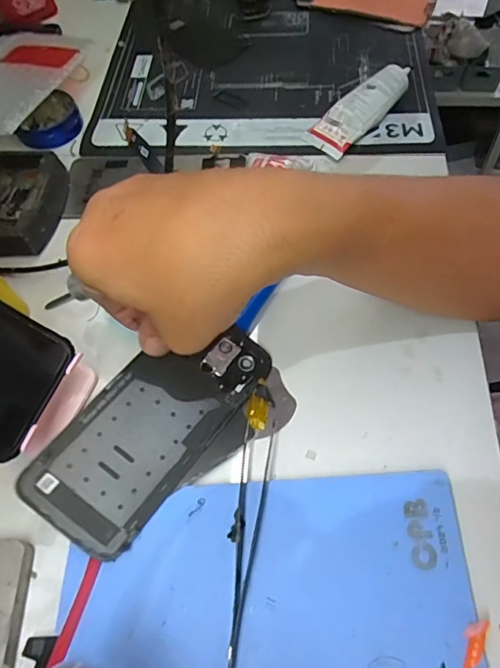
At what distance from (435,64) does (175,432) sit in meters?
1.247

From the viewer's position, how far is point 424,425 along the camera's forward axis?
0.291 meters

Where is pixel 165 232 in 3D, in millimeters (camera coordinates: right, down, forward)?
(-36, -45, 212)

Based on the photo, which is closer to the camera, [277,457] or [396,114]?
[277,457]

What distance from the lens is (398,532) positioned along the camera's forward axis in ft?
0.843

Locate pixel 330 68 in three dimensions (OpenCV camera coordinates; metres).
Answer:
(0.086, -0.279, 0.487)

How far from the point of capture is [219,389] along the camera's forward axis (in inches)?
12.29

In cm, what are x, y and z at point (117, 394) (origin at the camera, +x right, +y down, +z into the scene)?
(-8.1, 3.8, 30.1)

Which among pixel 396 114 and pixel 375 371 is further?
pixel 396 114

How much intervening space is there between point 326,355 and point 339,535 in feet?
0.383

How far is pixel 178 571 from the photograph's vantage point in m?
0.262

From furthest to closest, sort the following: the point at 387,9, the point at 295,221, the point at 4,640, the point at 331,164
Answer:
the point at 387,9, the point at 331,164, the point at 4,640, the point at 295,221

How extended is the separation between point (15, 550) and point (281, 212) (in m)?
0.236

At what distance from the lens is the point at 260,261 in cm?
20.8

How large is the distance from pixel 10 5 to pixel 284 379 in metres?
0.547

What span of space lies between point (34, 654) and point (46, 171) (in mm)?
345

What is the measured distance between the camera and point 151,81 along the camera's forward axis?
51.0cm

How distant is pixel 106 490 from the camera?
0.279m

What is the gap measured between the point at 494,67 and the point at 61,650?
1405mm

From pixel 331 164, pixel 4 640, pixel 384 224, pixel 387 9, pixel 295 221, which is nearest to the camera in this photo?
pixel 295 221

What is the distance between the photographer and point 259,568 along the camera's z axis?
257mm

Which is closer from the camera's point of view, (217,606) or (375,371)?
(217,606)

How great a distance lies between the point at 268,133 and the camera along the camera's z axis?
447mm
